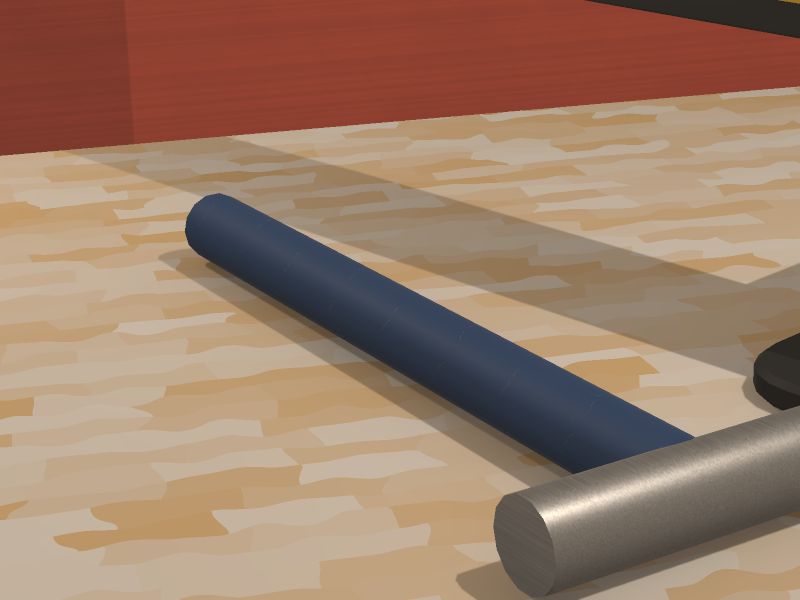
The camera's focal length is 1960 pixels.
The range from the camera to the hammer at (531,406) is 55.4 cm.
The z-distance from the camera to point (745,331) is 65.8 cm.
The distance from the camera to point (366,279) is 63.9 cm.
Depth comparison of point (555,506) and point (625,296): the farther is point (625,296).
The distance from the camera to point (763,80) is 102.7 cm.
